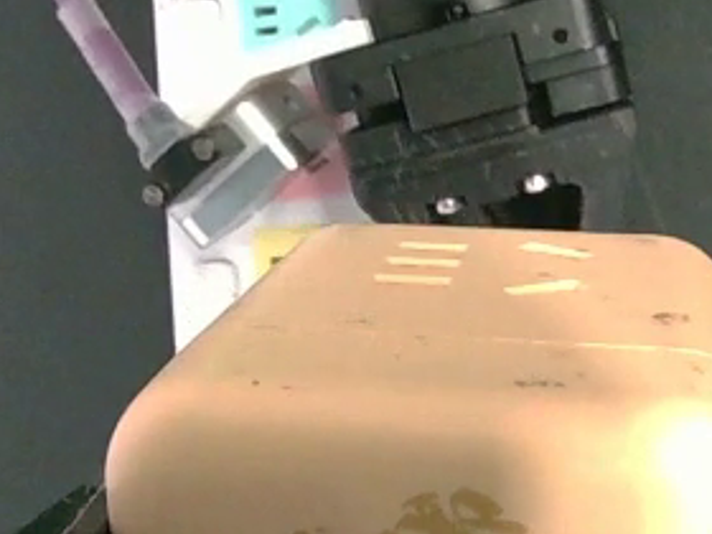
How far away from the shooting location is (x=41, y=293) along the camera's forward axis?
39.0 cm

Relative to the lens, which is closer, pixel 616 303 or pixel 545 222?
pixel 616 303

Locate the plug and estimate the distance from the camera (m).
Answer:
(235, 174), 0.262 m

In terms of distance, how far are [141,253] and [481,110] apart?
0.193 metres

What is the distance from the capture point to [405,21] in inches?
8.76

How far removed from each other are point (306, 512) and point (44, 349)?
0.331m

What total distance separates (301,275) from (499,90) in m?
0.108

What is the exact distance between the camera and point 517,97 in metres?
0.205

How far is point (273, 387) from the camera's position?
8.3 centimetres

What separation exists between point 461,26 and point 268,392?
14.0 cm

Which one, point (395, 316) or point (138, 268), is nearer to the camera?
point (395, 316)

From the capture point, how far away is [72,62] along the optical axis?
377 mm

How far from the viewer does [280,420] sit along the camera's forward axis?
0.265 feet

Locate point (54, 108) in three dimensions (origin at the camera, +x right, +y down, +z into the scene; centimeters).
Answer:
(-11.2, -6.0, 38.1)

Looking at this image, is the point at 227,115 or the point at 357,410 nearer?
the point at 357,410

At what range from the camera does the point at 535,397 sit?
0.258 feet

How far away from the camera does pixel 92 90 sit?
0.373 meters

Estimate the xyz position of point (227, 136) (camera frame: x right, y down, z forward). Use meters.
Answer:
(-0.033, -0.034, 0.258)
